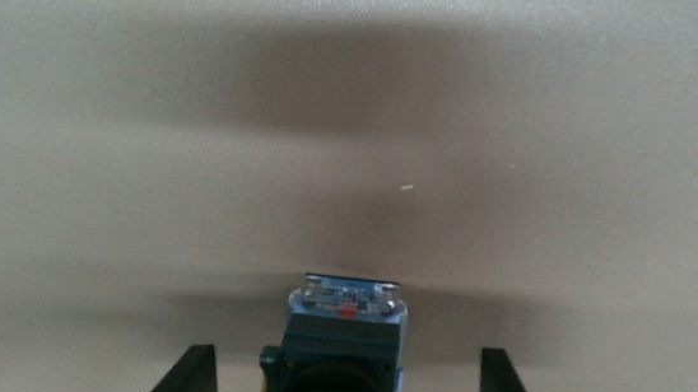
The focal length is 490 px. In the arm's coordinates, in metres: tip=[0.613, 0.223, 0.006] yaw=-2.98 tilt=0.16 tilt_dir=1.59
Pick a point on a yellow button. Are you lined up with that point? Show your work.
Yellow button: at (343, 353)
Spot straight below the gripper: (355, 344)
Offset right in the image ≈ 0.000 m
Offset up in the image ≈ 0.022 m
Image right, in the arm's axes = (cos(yaw), sin(yaw)) = (cos(-2.98), sin(-2.98)) = (-0.987, -0.161)
Image up, in the arm's axes = (-sin(yaw), cos(yaw)) = (0.161, -0.987)
Move = offset right × image right + offset up × image up = 0.000 × (-0.987, -0.161) + 0.022 × (0.161, -0.987) = (0.004, -0.022) m
Goal = tip + move = (0.613, 0.223) + (0.004, -0.022) = (0.617, 0.201) m
Distance to move = √(0.004² + (-0.022)²) = 0.022 m
Lined up (within 0.02 m)? 0.022 ≥ 0.02, so no
